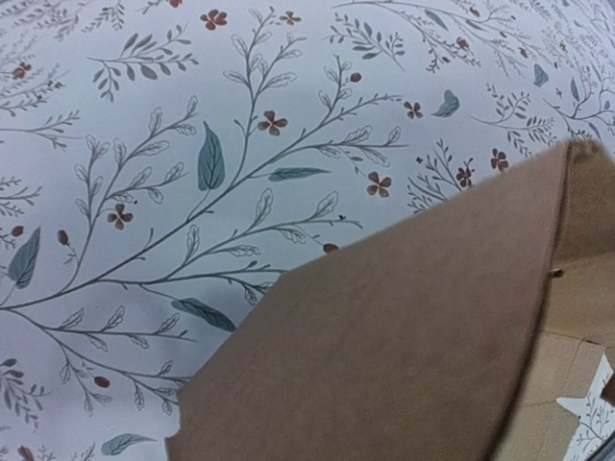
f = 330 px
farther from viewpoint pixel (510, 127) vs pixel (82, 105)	pixel (510, 127)
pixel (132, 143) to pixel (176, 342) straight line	9.8 cm
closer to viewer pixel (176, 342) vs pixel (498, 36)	pixel (176, 342)
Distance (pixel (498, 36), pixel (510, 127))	9.2 cm
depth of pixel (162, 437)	12.4 cm
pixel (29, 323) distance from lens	11.9 cm
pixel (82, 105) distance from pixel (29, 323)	11.7 cm
